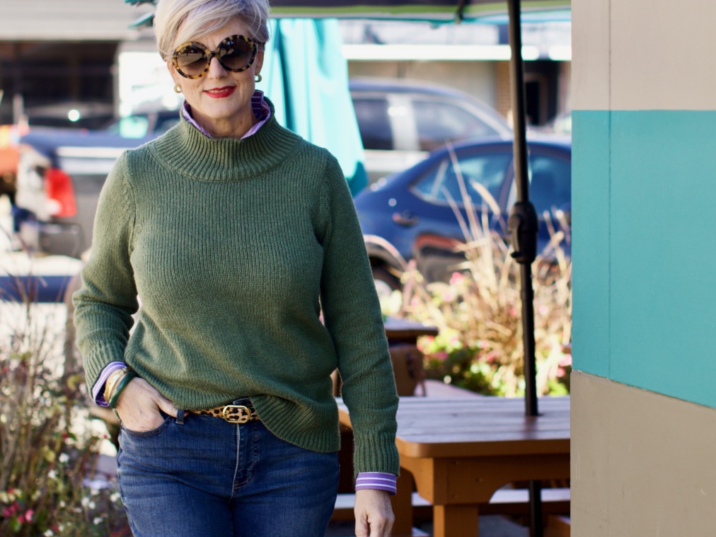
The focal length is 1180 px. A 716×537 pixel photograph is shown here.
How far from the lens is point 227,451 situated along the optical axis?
2.14 metres

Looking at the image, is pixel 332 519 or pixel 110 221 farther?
pixel 332 519

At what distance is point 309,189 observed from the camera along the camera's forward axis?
7.19 ft

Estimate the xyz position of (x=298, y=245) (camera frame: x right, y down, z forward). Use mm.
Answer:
(-108, -42, 2159)

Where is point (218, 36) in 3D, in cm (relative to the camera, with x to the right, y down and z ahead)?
(-25, -42, 214)

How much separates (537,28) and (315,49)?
4.71 metres

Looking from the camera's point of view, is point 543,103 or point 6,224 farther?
point 543,103

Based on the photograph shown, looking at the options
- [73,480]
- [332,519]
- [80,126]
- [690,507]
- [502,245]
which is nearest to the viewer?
[690,507]

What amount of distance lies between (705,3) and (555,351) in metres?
4.13

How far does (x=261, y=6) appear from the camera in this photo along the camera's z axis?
86.6 inches

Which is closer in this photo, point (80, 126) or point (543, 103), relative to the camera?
point (80, 126)

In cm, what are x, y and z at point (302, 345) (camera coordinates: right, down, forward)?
(-10, 14, 219)

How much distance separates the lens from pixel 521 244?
3535 millimetres

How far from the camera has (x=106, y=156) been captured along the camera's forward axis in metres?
11.8

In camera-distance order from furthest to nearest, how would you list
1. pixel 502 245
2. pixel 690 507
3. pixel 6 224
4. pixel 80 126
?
pixel 80 126, pixel 6 224, pixel 502 245, pixel 690 507

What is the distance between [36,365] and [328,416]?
6.24ft

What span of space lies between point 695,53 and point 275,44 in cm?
298

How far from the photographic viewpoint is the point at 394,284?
871 centimetres

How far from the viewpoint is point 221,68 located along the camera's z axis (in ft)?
7.07

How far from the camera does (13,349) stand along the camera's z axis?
392 centimetres

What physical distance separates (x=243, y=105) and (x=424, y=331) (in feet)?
10.1

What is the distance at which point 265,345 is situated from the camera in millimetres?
2164

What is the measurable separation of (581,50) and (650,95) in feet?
0.81
